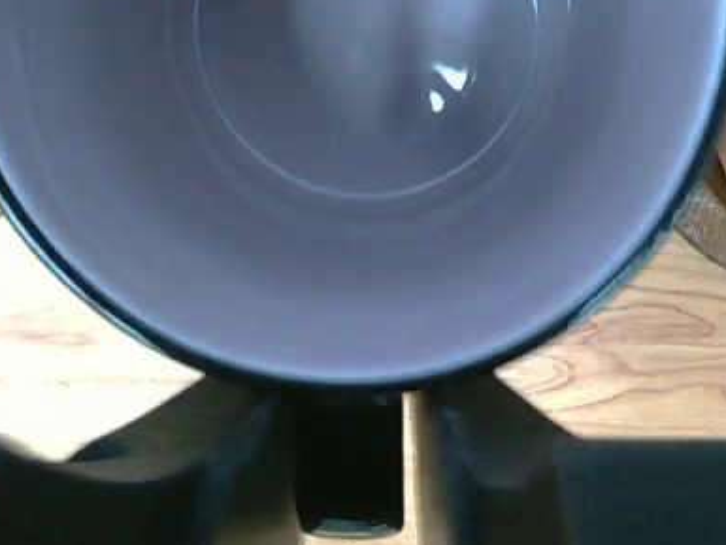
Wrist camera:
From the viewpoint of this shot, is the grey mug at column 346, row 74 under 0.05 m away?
no
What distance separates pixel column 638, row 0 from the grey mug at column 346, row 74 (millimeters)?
50 mm
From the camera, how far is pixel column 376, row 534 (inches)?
4.5 in
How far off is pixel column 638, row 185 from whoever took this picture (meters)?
0.084 m
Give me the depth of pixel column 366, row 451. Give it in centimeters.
11.1 cm
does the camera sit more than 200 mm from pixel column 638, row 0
no
